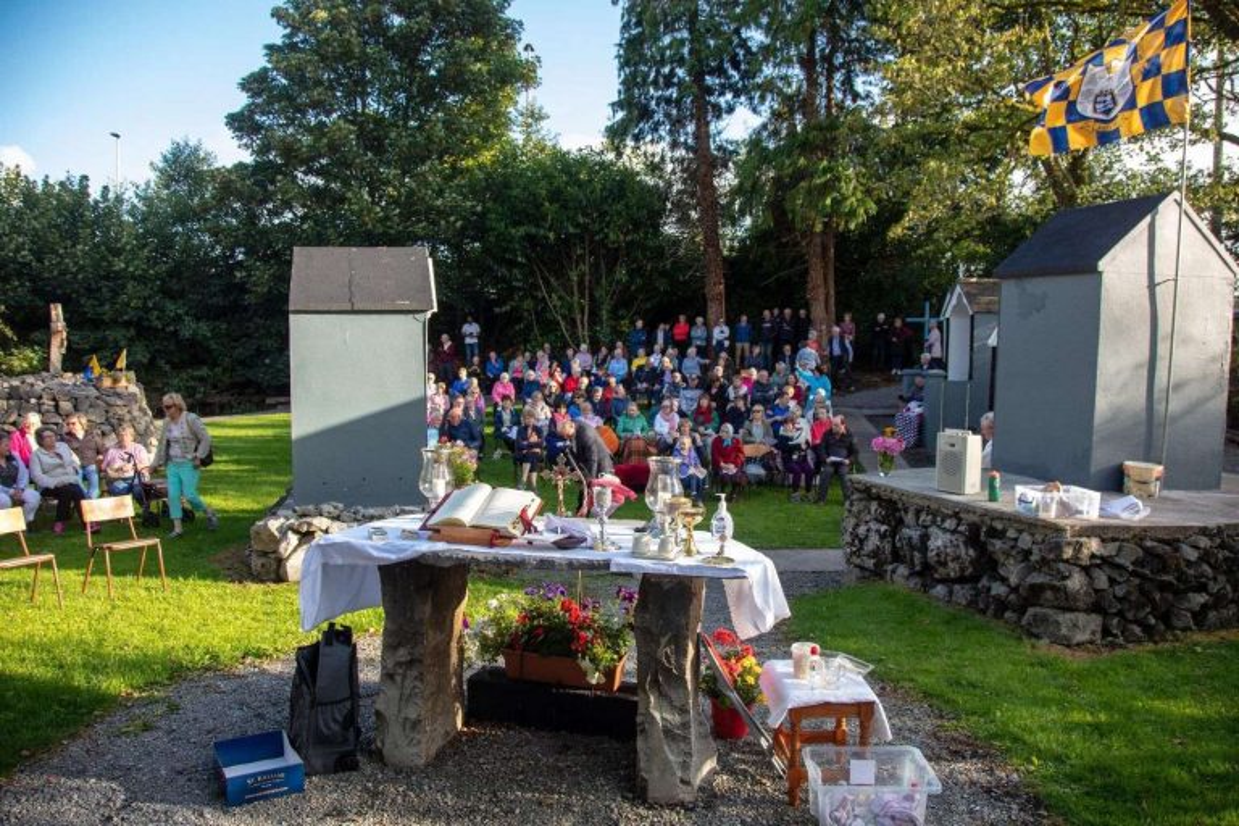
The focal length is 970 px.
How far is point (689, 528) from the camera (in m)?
4.816
